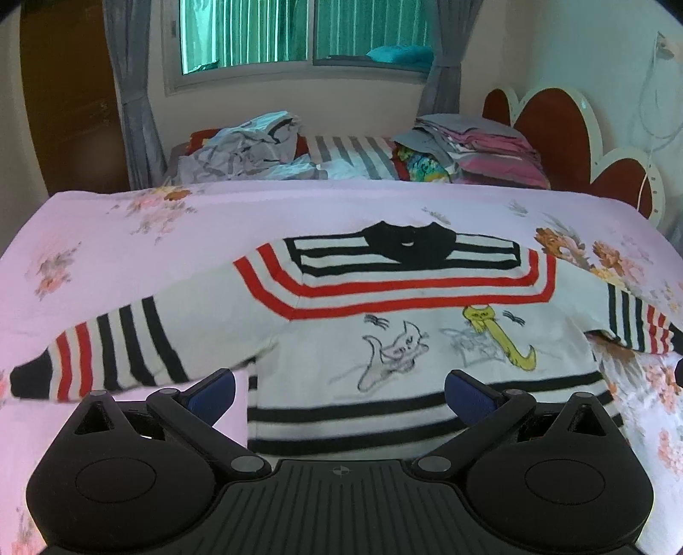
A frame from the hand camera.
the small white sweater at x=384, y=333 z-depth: 35.3 cm
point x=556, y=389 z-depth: 29.4 cm
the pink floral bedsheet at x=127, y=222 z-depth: 48.6 cm
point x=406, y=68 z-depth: 157.9 cm
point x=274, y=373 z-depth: 30.7 cm
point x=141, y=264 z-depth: 41.4 cm
